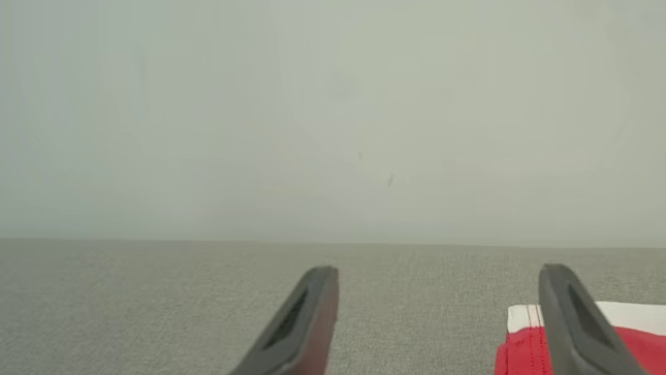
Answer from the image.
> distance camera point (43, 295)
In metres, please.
0.434 metres
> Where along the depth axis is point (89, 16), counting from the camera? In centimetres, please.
60.2 centimetres
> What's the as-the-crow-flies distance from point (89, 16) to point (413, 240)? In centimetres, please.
42.1 centimetres
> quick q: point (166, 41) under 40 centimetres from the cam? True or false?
false
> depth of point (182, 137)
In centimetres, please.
63.6 centimetres
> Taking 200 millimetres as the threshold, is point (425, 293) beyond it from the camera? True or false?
true
